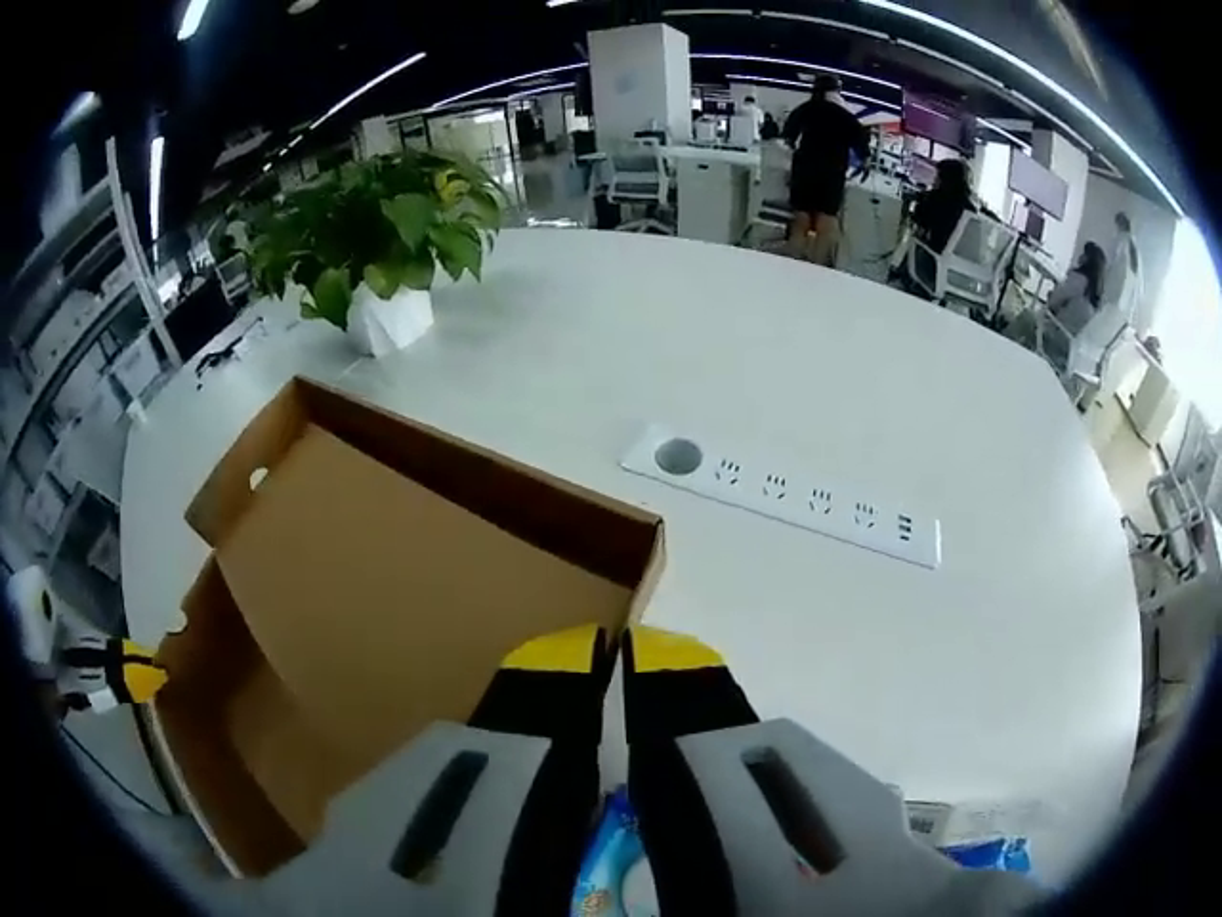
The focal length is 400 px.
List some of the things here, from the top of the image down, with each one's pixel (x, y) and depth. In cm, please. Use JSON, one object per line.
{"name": "white office chair", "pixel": [638, 176], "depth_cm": 245.0}
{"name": "white office chair", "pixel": [770, 209], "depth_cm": 225.2}
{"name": "green potted plant", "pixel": [367, 243], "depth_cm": 36.1}
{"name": "white power strip", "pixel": [816, 503], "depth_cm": 30.0}

